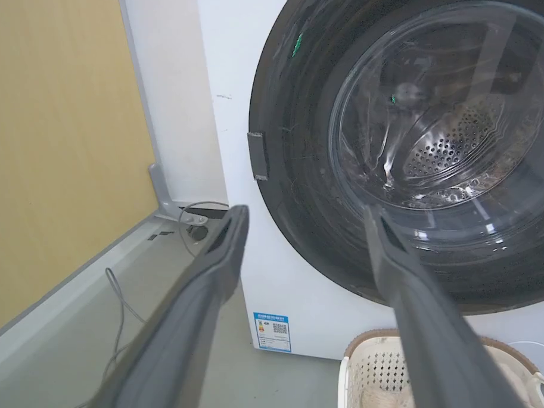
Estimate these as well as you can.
**Checking: how far is the door at (x=440, y=137) from my camera right now?
[A] 3 inches [B] 15 inches [C] 5 inches [D] 8 inches**
B

**In this picture, how far from the camera is the surface at (x=451, y=256)?
[A] 8 inches [B] 15 inches**
B

**From the camera's point of view, which is nearer: the surface at (x=352, y=176) or the yellow wall at (x=24, y=167)?
[A] the surface at (x=352, y=176) [B] the yellow wall at (x=24, y=167)**
A

**what depth is the surface at (x=60, y=382) at
[A] 27 inches [B] 14 inches**
A

